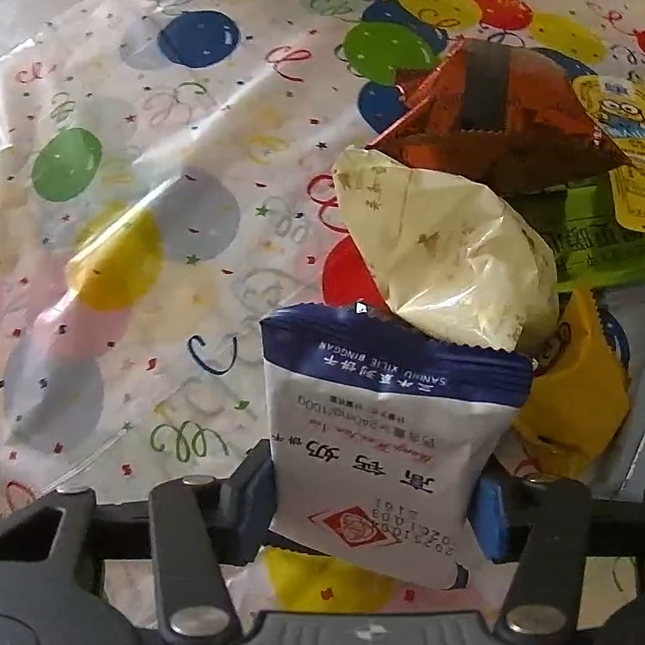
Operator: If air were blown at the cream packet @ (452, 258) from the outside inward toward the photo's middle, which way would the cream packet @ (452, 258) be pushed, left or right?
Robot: left
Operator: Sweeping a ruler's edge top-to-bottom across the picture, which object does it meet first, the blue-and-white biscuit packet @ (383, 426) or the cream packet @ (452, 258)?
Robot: the cream packet
